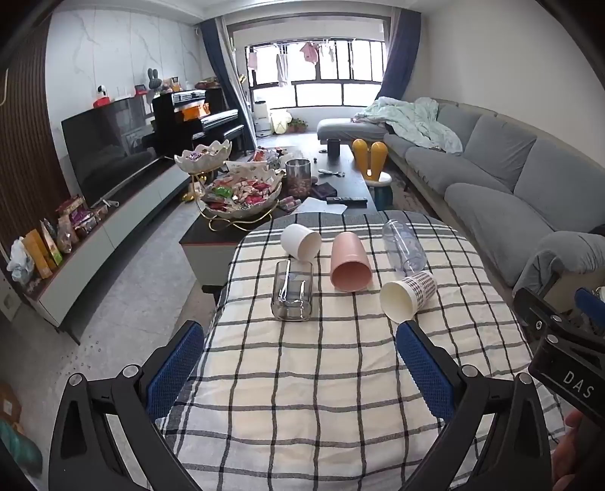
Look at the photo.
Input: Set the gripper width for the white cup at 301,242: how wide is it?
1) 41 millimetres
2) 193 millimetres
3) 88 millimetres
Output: 3
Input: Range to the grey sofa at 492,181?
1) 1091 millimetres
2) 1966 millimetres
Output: 1
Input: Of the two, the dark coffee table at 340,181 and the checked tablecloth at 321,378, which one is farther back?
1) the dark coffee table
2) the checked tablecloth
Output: 1
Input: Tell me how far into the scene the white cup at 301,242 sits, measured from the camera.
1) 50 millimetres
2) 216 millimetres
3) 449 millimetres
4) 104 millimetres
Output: 3
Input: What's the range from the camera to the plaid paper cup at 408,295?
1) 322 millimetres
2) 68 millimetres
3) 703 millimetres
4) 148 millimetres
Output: 1
